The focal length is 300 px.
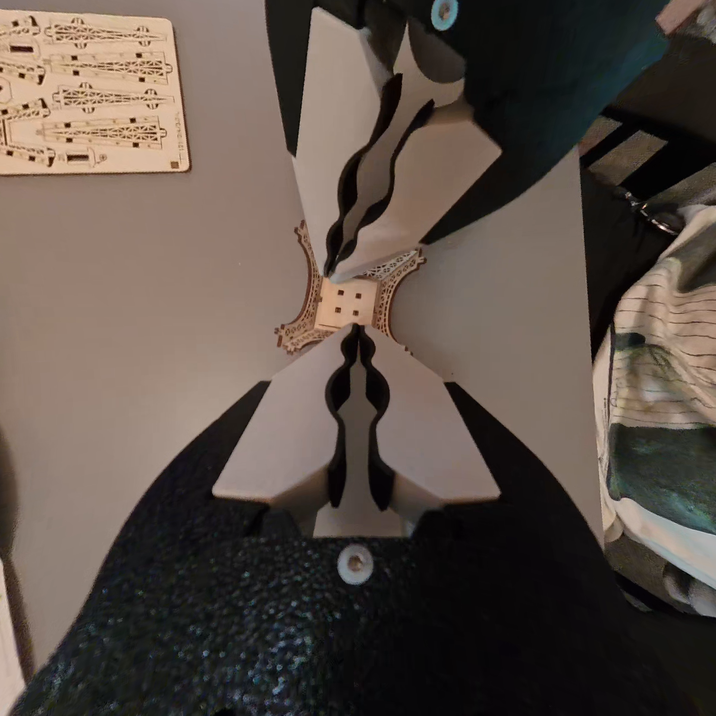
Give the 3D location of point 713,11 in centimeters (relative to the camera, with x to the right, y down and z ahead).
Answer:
(13.8, -13.4, 11.6)

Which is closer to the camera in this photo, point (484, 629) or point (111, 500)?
point (484, 629)

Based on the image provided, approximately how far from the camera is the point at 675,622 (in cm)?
26.4

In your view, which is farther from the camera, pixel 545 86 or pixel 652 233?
pixel 652 233

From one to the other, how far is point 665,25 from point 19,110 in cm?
28.8

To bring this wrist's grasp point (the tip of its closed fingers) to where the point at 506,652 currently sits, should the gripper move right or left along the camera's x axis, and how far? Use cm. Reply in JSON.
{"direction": "right", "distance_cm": 2.0}

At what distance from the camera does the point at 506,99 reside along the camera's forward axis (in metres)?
0.077

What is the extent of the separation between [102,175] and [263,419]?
0.196 meters

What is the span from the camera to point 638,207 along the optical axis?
28.1cm

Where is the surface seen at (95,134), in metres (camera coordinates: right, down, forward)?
(-0.151, -0.128, 0.173)

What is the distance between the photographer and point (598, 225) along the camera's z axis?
0.275 m

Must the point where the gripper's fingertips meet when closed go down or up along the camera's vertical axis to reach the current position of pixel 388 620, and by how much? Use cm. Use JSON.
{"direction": "down", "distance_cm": 5.3}

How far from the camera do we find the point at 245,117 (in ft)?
0.613

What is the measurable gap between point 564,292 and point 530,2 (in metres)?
0.194

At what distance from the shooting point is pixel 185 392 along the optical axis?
0.177m

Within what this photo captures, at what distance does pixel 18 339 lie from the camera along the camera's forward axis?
0.539 ft

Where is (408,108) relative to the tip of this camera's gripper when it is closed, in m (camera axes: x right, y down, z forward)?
(0.034, -0.154, 0.050)

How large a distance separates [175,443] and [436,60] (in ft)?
0.714

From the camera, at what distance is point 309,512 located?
2.82 inches

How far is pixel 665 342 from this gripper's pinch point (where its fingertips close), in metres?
0.247

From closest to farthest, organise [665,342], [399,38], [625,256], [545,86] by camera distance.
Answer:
[545,86] → [399,38] → [665,342] → [625,256]

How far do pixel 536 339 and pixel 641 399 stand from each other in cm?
12.7

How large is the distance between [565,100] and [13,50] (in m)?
0.281

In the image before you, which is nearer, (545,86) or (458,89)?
(545,86)

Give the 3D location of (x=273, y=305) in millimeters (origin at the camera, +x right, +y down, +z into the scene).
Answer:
(-52, -32, 186)

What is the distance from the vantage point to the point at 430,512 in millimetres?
62

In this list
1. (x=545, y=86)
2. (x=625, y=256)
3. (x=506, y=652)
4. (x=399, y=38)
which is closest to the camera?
(x=506, y=652)
